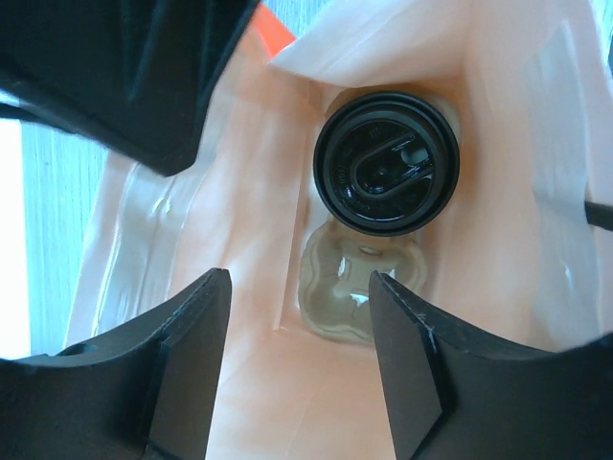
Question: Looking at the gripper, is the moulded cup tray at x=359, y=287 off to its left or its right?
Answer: right

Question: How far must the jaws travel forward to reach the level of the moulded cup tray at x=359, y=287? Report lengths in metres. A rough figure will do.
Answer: 0.09 metres

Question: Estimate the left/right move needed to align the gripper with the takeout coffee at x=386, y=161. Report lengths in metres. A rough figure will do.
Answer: right: 0.05 metres

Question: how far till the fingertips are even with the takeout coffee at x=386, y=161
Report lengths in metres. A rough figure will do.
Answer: 0.10 metres

